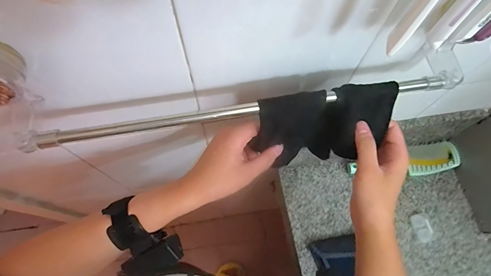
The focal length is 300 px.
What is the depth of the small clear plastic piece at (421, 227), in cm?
64.4
